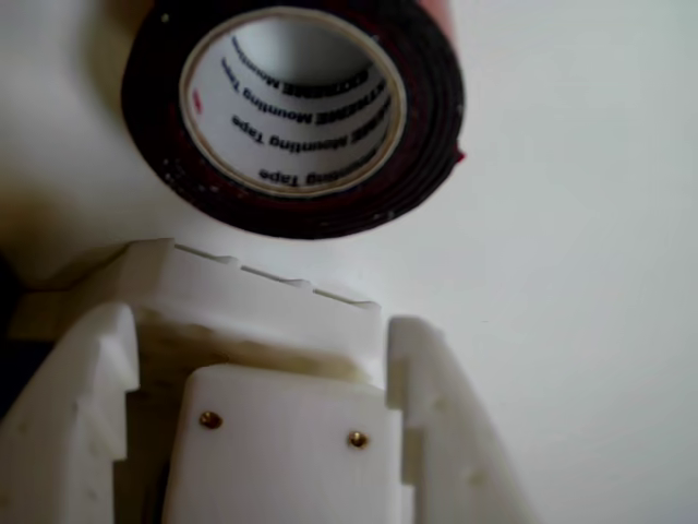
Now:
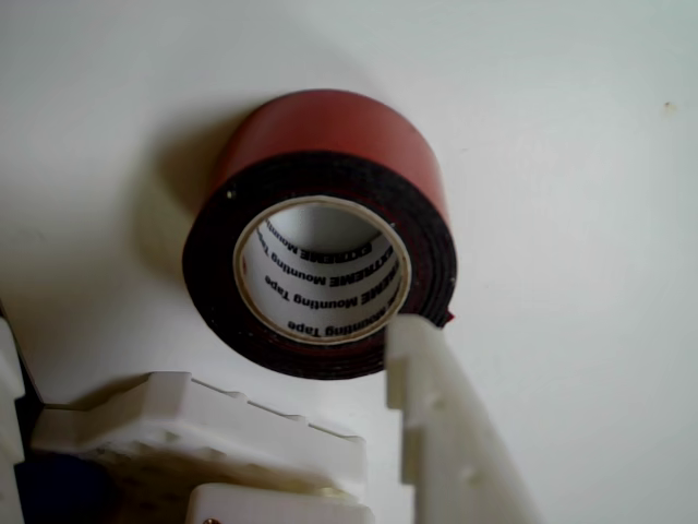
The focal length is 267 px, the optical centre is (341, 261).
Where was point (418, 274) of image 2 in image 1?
moved
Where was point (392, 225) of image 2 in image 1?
moved
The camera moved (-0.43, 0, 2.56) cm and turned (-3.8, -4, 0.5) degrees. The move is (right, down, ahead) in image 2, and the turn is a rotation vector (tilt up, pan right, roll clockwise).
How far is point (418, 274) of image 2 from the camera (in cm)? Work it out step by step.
Same point in image 1: it moved, so can't triangulate
Estimated depth: about 9.4 cm
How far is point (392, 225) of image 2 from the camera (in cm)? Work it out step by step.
Same point in image 1: it moved, so can't triangulate
Estimated depth: about 9.2 cm
